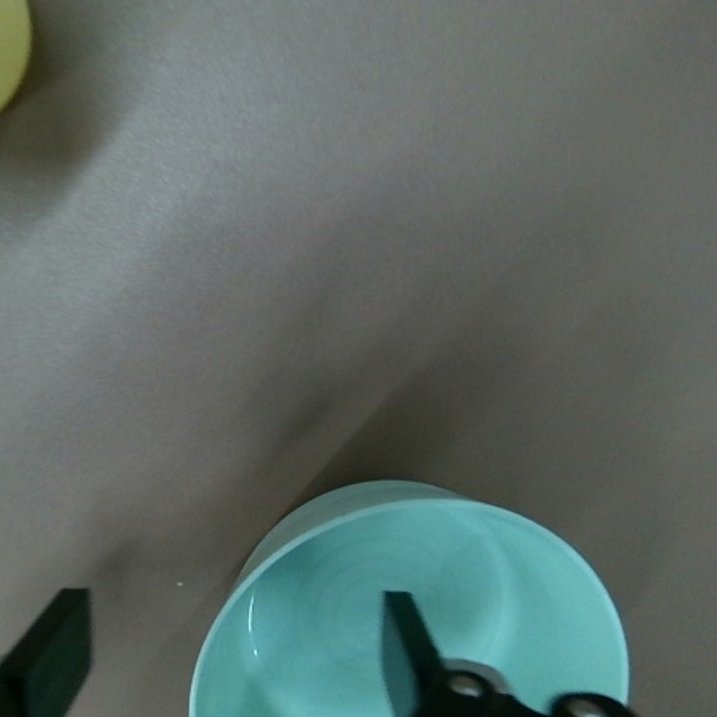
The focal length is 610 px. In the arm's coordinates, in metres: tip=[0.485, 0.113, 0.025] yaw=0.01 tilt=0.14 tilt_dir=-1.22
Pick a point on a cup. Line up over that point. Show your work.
Cup: pixel (290, 677)
Going straight down, the gripper lands at: (238, 560)
Offset right in the picture ≈ 0.016 m
Offset up in the picture ≈ -0.041 m
Picture right, in the arm's axes = (cos(yaw), sin(yaw)) = (cos(0.01), sin(0.01)) = (1.000, 0.010)
Picture up, in the arm's axes = (-sin(yaw), cos(yaw)) = (-0.010, 1.000)
Move = offset right × picture right + offset up × picture up = 0.016 × (1.000, 0.010) + (-0.041) × (-0.010, 1.000) = (0.016, -0.041) m
Target = tip + move = (0.485, 0.113) + (0.016, -0.041) = (0.501, 0.072) m
Length of the move = √(0.016² + (-0.041)²) = 0.044 m
Lined up before moving (within 0.02 m)? 0.044 ≥ 0.02, so no
